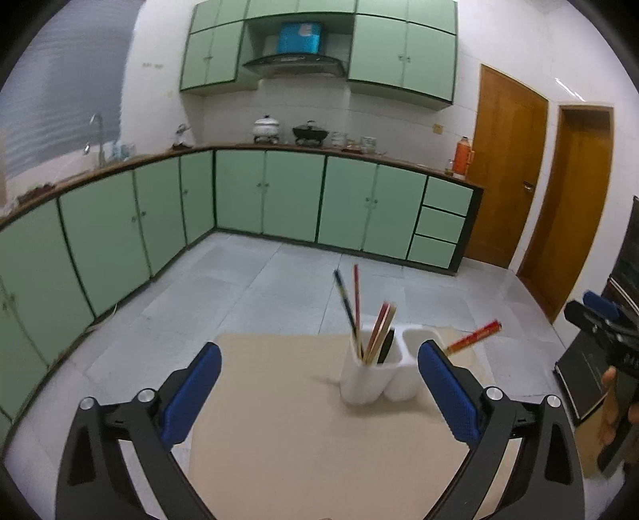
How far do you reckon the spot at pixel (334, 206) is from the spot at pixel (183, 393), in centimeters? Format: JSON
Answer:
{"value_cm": 180.8}
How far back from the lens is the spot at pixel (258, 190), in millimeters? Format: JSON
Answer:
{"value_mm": 1842}
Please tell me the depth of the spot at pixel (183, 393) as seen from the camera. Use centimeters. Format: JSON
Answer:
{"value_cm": 7.6}
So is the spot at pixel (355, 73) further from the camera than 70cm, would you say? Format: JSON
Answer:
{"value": true}
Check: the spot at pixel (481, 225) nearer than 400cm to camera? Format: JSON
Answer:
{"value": true}
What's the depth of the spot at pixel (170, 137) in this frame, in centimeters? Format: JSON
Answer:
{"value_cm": 172.7}
